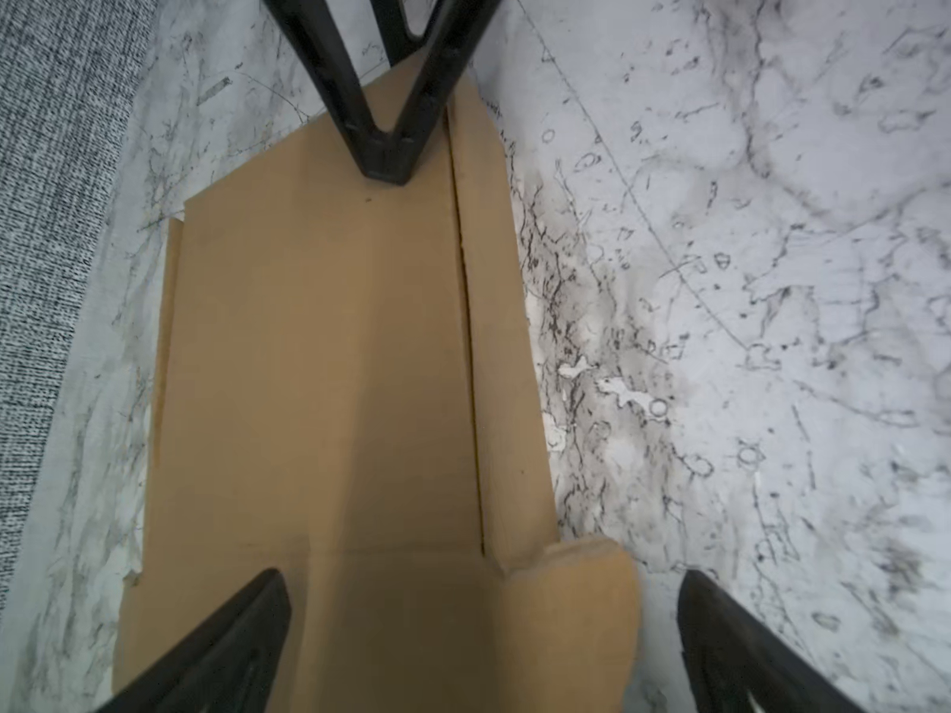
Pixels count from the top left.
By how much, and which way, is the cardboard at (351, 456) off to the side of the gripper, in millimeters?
Left: 37 mm

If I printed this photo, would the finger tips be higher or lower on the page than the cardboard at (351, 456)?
Lower

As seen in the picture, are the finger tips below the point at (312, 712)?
No

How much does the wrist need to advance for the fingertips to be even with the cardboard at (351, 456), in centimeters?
Around 3.4 cm

